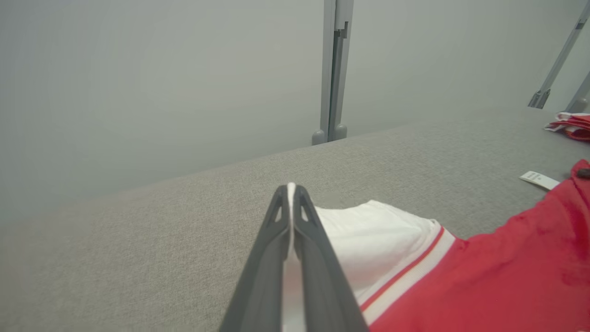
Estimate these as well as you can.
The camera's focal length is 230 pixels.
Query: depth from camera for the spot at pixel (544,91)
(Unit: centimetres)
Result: 85.3 centimetres
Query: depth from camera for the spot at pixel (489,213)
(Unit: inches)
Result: 8.3 inches
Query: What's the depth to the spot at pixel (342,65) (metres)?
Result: 0.572 metres
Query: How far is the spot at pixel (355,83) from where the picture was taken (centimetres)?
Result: 61.1 centimetres
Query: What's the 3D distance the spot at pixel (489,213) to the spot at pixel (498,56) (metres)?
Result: 0.781 metres
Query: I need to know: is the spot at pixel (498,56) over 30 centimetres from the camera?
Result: yes
